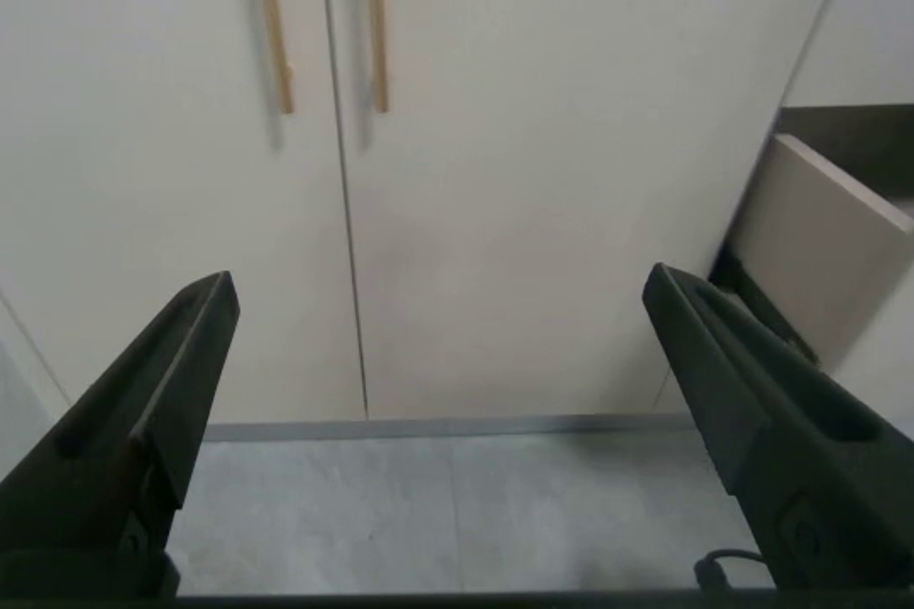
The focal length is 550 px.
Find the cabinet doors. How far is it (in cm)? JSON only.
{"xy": [539, 220], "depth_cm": 55.6}
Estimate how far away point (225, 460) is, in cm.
85.0
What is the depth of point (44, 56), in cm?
44.4
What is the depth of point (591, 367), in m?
0.70
